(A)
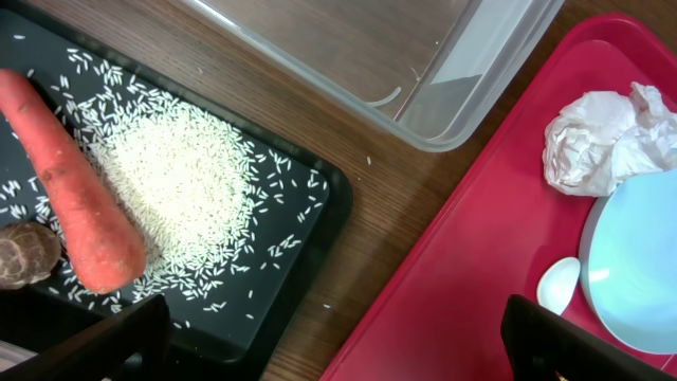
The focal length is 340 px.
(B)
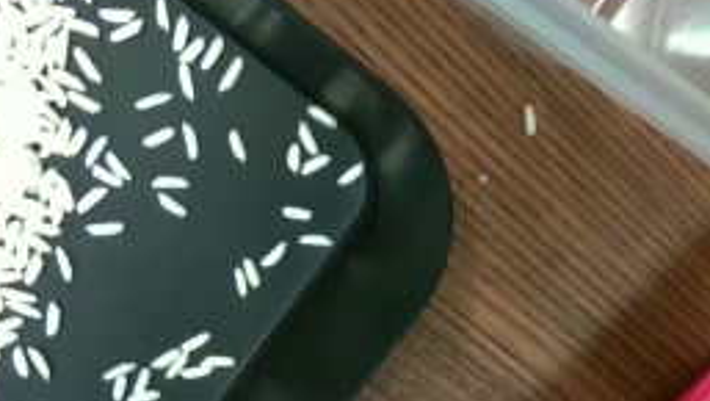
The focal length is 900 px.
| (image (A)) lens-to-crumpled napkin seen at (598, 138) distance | 245 millimetres. |
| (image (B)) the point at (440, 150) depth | 186 millimetres. |
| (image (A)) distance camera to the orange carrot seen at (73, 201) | 205 millimetres. |
